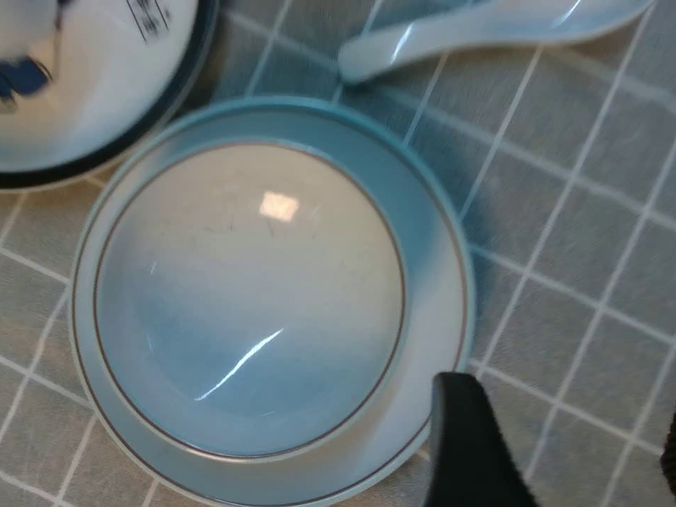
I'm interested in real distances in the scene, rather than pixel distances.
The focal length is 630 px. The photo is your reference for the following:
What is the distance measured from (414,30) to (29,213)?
0.20 meters

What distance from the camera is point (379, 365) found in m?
0.26

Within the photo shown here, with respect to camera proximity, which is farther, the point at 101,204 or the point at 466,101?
the point at 466,101

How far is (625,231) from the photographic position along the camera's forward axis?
30.5 cm

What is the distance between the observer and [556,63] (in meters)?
0.31

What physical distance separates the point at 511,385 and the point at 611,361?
1.91 inches

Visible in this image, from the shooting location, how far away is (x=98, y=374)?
0.931 ft

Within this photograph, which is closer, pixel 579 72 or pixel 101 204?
pixel 101 204

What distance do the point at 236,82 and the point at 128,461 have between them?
0.617 feet

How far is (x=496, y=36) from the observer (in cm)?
30.2

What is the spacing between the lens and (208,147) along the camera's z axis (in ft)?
0.83

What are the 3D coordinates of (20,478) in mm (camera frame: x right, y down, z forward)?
(-150, 107, 300)

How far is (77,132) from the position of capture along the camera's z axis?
0.30m

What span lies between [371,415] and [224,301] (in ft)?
0.28

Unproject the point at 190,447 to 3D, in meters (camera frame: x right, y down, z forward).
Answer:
(-0.059, 0.077, 0.252)

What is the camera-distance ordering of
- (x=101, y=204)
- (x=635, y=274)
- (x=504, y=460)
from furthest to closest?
(x=635, y=274) > (x=101, y=204) > (x=504, y=460)

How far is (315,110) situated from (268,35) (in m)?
0.05

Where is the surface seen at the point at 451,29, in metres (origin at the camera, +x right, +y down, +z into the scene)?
(0.053, -0.105, 0.300)

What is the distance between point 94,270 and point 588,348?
22.5 cm

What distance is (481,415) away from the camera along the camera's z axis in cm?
9.8

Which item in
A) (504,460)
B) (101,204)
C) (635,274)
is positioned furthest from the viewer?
(635,274)

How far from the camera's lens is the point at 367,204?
256 millimetres

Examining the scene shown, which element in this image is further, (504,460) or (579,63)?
(579,63)
